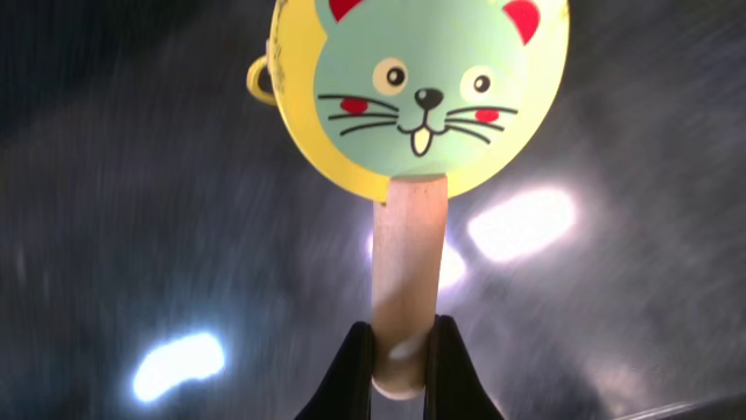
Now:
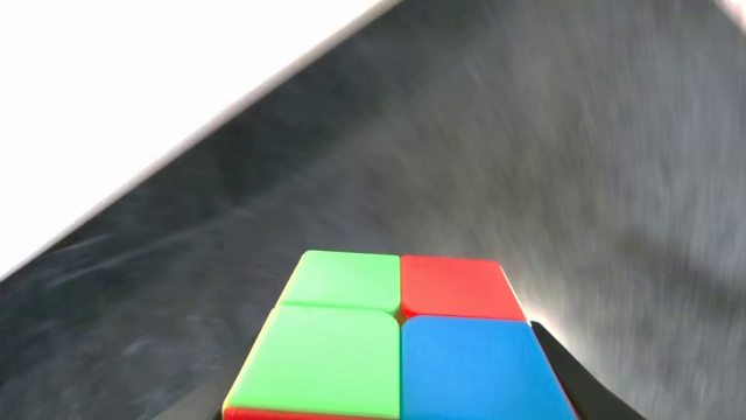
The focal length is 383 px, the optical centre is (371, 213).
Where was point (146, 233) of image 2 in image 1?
out of view
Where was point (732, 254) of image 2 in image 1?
out of view
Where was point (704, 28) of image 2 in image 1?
out of view
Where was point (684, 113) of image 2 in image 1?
out of view
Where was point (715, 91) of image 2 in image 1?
out of view
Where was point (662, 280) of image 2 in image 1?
out of view
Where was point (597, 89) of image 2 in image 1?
out of view
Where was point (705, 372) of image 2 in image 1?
out of view
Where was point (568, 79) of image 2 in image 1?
out of view
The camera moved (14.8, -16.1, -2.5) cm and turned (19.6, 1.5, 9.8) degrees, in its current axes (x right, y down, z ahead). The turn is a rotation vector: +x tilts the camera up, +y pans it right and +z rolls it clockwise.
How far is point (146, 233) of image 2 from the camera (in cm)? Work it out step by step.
In image 1: out of view, so can't triangulate
Depth by eye ≈ 27.7 cm
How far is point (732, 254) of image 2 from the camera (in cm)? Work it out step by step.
In image 1: out of view, so can't triangulate
Depth by eye ≈ 25.2 cm
